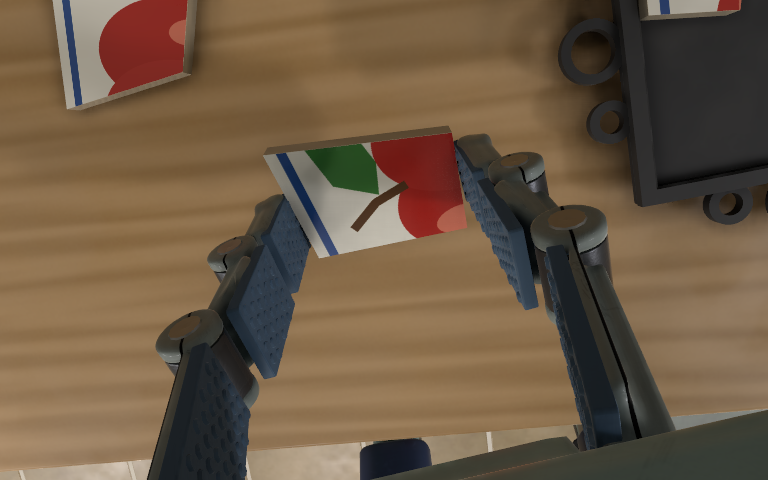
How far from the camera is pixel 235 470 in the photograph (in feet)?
0.338

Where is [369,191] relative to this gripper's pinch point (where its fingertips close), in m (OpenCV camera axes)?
(-0.004, -0.010, 0.011)

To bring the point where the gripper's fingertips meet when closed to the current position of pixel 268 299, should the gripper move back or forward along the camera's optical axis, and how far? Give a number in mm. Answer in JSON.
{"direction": "back", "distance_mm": 31}

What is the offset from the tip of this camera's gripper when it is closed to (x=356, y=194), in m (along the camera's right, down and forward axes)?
(-0.008, -0.009, 0.012)

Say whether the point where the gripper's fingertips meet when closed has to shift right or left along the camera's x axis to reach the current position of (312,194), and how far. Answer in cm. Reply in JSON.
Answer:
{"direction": "left", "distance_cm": 2.5}

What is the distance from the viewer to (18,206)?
252mm

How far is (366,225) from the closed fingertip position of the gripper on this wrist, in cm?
1.9

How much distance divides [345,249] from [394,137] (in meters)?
0.048

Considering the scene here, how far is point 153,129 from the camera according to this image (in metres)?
0.239

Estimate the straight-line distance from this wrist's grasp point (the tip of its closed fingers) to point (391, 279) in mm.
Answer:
82

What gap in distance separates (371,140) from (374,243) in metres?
0.040

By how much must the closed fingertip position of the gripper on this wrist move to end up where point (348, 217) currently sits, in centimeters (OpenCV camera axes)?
(-1.2, -0.1, 1.6)

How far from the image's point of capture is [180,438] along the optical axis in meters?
0.088

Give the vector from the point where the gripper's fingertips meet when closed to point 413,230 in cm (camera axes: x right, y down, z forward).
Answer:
(1.3, 0.4, 1.9)

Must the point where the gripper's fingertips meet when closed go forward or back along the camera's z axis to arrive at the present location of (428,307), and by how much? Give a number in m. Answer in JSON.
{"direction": "forward", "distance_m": 0.078}

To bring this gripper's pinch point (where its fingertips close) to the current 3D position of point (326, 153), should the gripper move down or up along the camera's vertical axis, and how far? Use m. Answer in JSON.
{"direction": "up", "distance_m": 0.023}

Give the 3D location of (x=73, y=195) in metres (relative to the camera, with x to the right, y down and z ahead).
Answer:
(-0.157, -0.022, 0.249)

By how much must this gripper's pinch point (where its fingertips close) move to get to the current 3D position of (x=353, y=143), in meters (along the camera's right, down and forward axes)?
(-0.009, -0.027, 0.004)

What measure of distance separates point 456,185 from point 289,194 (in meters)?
0.061

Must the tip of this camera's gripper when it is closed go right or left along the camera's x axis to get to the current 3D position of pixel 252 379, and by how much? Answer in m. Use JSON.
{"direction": "left", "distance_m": 0.033}
